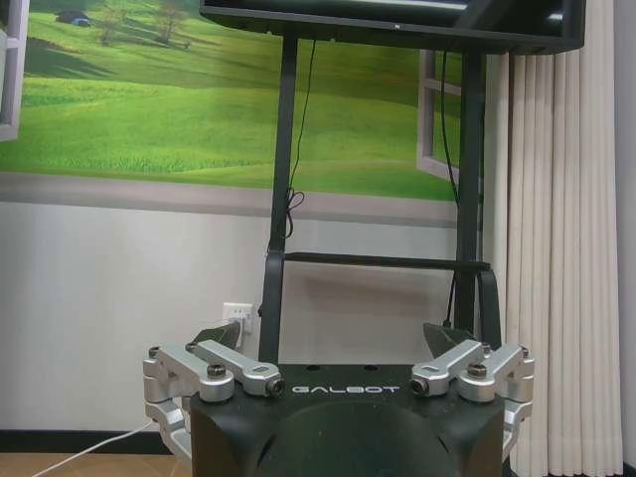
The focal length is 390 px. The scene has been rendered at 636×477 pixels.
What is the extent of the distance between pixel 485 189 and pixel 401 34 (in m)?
0.49

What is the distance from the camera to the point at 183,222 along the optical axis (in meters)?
1.13

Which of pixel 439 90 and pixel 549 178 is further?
pixel 439 90

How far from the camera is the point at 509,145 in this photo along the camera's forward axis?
43.20 inches

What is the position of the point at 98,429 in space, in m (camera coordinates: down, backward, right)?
(0.530, -1.083, -0.600)

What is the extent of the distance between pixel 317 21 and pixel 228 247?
0.65 metres

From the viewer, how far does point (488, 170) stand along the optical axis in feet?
3.67

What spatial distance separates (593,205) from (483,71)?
0.50 m

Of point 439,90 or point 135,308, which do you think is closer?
point 135,308

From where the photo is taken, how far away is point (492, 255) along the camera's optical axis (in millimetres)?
1082

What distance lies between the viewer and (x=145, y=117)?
1.13 metres

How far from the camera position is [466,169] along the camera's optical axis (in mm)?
1067

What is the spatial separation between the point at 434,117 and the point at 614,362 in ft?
2.85

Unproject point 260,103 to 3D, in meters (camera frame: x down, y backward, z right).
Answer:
(-0.414, -1.165, -0.155)

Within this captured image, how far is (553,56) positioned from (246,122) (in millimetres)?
906

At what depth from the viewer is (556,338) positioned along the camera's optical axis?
105.8 cm

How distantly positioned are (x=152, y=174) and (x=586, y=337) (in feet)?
4.30

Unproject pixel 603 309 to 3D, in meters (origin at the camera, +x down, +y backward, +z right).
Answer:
(0.190, -1.074, 0.814)

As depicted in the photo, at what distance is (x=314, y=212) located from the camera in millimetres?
1167

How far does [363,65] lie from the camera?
1198mm
